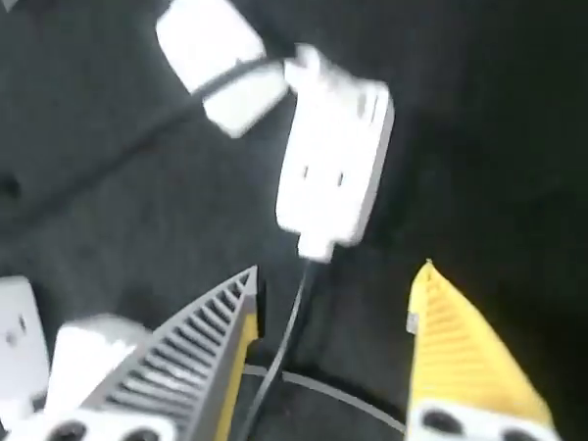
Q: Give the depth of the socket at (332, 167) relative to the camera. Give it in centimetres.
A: approximately 13.8cm
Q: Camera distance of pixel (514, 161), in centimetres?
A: approximately 14.5cm
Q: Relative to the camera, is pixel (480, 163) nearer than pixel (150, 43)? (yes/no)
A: yes
